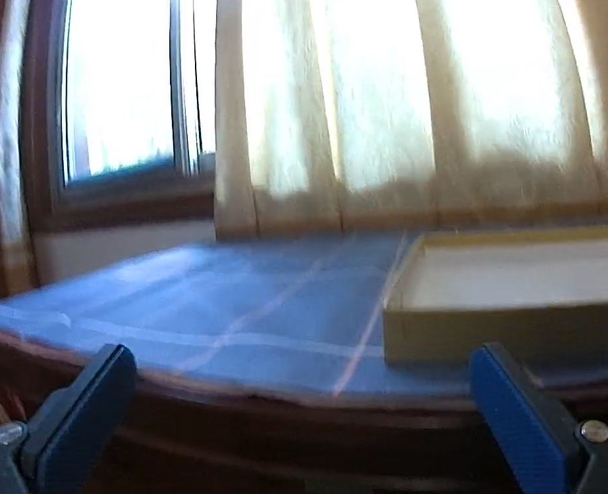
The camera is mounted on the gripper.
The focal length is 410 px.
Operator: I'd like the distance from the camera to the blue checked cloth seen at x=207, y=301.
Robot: approx. 348 mm
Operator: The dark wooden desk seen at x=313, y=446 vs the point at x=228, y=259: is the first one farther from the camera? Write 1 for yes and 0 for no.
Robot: 0
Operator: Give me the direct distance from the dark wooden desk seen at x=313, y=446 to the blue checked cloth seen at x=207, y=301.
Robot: approx. 200 mm
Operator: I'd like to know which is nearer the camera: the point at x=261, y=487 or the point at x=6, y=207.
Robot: the point at x=261, y=487
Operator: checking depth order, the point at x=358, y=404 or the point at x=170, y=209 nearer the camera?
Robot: the point at x=358, y=404
